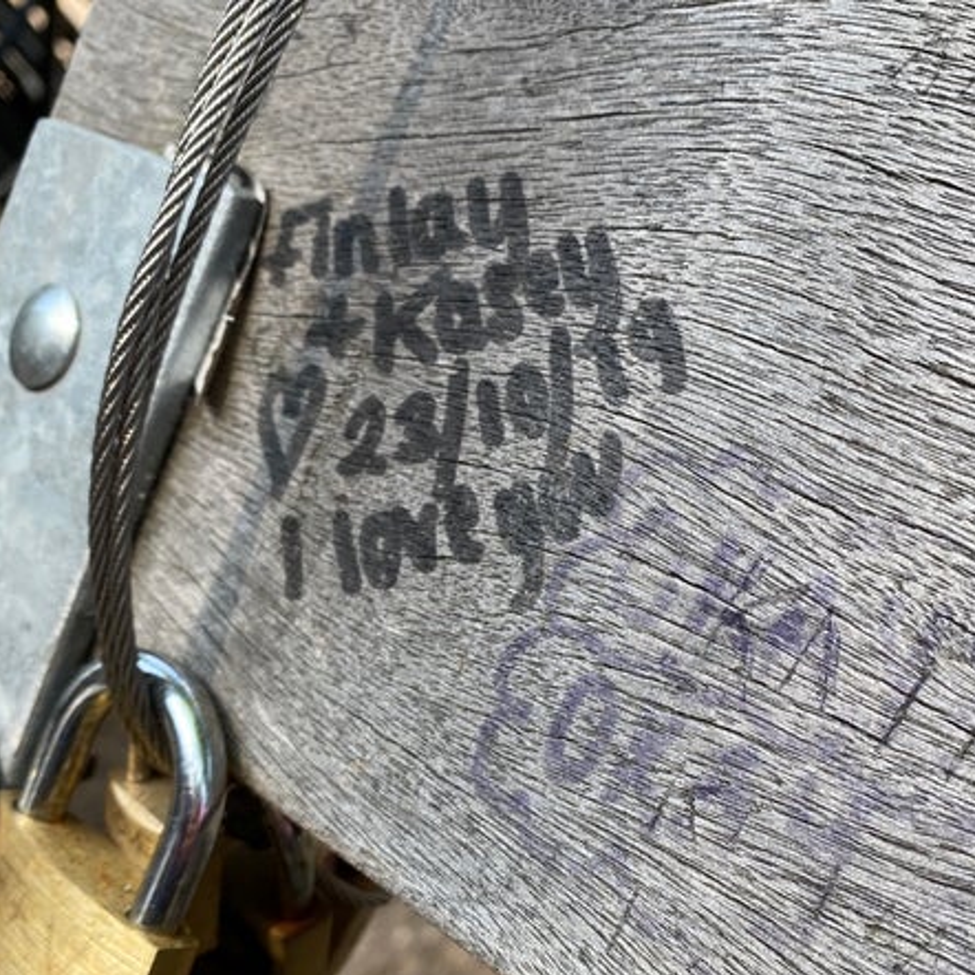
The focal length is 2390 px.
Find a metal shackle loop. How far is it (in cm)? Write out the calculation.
Pixel: (188, 779)
Edges: (93, 662), (186, 914)
Span in pixels = √((186 - 93)² + (914 - 662)²) = 269 px
Real span ≈ 3.7 cm
Depth = focal length · real span / span in pixels = 2390 · 3.7 / 269 = 32.9 cm
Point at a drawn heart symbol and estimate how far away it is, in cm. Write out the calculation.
Pixel: (290, 415)
Edges: (272, 495), (307, 365)
Span in pixels = √((307 - 272)² + (495 - 365)²) = 135 px
Real span ≈ 1.9 cm
Depth = focal length · real span / span in pixels = 2390 · 1.9 / 135 = 33.6 cm
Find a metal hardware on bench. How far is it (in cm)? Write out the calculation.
Pixel: (45, 338)
Edges: (29, 389), (60, 285)
Span in pixels = √((60 - 29)² + (389 - 285)²) = 109 px
Real span ≈ 1.6 cm
Depth = focal length · real span / span in pixels = 2390 · 1.6 / 109 = 35.1 cm
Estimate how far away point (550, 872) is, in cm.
29.0
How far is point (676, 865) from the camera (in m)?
0.281
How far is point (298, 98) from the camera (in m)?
0.344
